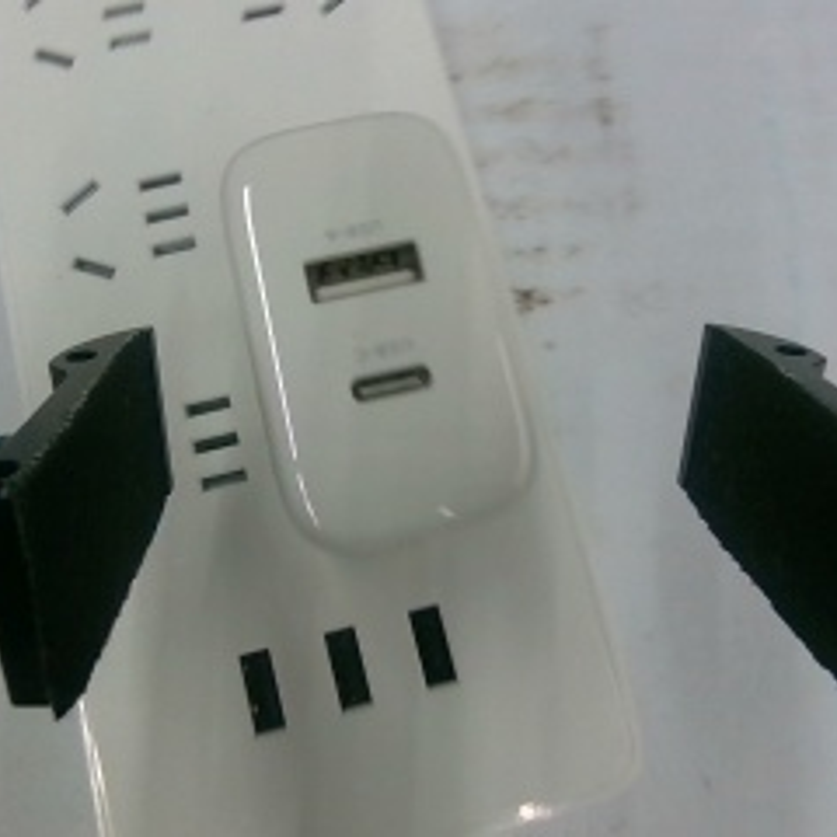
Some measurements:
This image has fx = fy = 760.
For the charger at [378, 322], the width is 44 millimeters.
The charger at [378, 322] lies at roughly 129 millimeters from the camera.
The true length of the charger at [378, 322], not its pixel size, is 74 millimeters.
